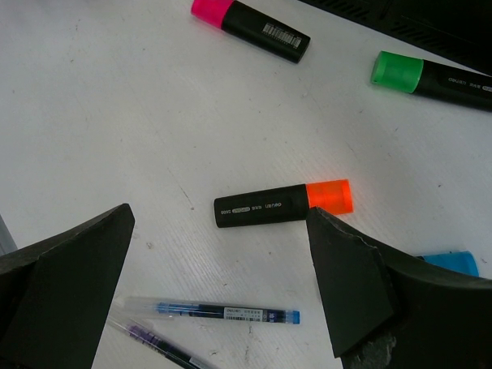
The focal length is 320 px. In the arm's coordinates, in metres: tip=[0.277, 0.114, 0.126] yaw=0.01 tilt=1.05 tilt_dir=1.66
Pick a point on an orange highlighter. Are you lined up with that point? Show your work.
Orange highlighter: pixel (289, 203)
Going straight down, the gripper lands at: (240, 220)
Offset right in the picture ~ 0.037 m
Offset up in the picture ~ 0.013 m
Picture right, in the arm's axes = (cos(yaw), sin(yaw)) = (cos(0.01), sin(0.01)) = (1.000, 0.010)
Picture up, in the arm's axes = (-sin(yaw), cos(yaw)) = (-0.010, 1.000)
Move = offset right * picture right + offset up * picture up = 0.037 * (1.000, 0.010) + 0.013 * (-0.010, 1.000) = (0.037, 0.013) m
Goal = tip + move = (0.277, 0.114) + (0.037, 0.013) = (0.314, 0.127) m
Length of the move = sqrt(0.037**2 + 0.013**2) = 0.039 m
Lined up (within 0.02 m)? 0.039 >= 0.02, so no
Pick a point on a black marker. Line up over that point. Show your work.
Black marker: pixel (416, 76)
Going straight down, the gripper lands at: (240, 220)
Offset right in the picture ~ 0.133 m
Offset up in the picture ~ 0.108 m
Picture right, in the arm's axes = (cos(yaw), sin(yaw)) = (cos(0.01), sin(0.01)) = (1.000, 0.010)
Picture up, in the arm's axes = (-sin(yaw), cos(yaw)) = (-0.010, 1.000)
Move = offset right * picture right + offset up * picture up = 0.133 * (1.000, 0.010) + 0.108 * (-0.010, 1.000) = (0.132, 0.109) m
Goal = tip + move = (0.277, 0.114) + (0.132, 0.109) = (0.409, 0.223) m
Length of the move = sqrt(0.132**2 + 0.109**2) = 0.171 m
Already lined up (within 0.02 m)? 0.171 >= 0.02, so no
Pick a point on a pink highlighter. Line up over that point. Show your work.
Pink highlighter: pixel (224, 12)
Going straight down, the gripper lands at: (240, 220)
Offset right in the picture ~ -0.014 m
Offset up in the picture ~ 0.172 m
Picture right, in the arm's axes = (cos(yaw), sin(yaw)) = (cos(0.01), sin(0.01)) = (1.000, 0.010)
Picture up, in the arm's axes = (-sin(yaw), cos(yaw)) = (-0.010, 1.000)
Move = offset right * picture right + offset up * picture up = -0.014 * (1.000, 0.010) + 0.172 * (-0.010, 1.000) = (-0.016, 0.172) m
Goal = tip + move = (0.277, 0.114) + (-0.016, 0.172) = (0.261, 0.286) m
Length of the move = sqrt((-0.016)**2 + 0.172**2) = 0.173 m
Already lined up (within 0.02 m)? 0.173 >= 0.02, so no
